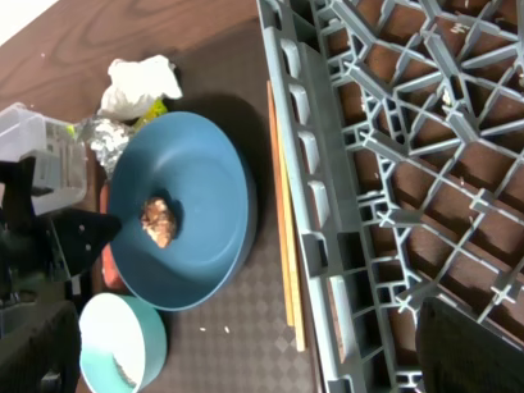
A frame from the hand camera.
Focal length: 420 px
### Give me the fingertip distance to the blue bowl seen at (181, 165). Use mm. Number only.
400

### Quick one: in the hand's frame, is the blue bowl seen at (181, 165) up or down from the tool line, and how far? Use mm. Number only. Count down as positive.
112

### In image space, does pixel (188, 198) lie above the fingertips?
yes

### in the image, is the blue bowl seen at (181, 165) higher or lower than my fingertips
higher

